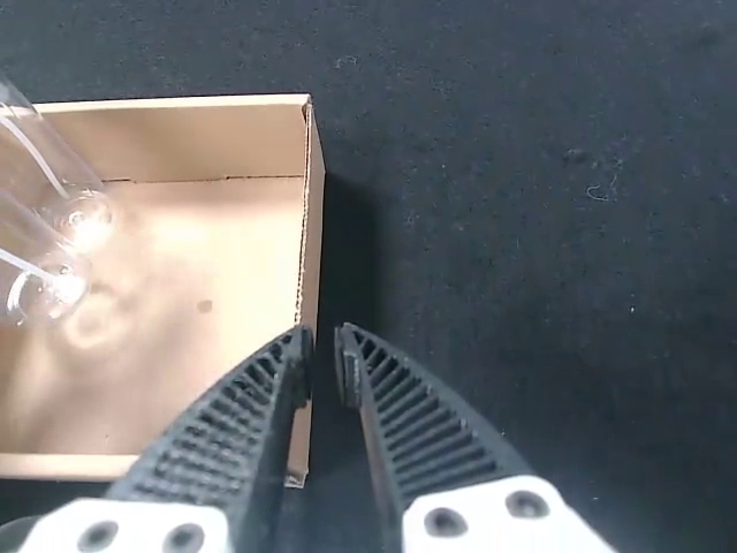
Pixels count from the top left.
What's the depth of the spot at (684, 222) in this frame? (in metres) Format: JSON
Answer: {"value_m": 0.230}
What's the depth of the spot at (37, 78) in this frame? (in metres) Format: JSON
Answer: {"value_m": 0.314}
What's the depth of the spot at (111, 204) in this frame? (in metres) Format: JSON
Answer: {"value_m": 0.263}
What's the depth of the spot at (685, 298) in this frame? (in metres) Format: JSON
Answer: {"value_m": 0.216}
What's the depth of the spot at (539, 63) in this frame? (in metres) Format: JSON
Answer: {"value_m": 0.278}
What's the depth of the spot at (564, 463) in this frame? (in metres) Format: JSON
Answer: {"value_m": 0.195}
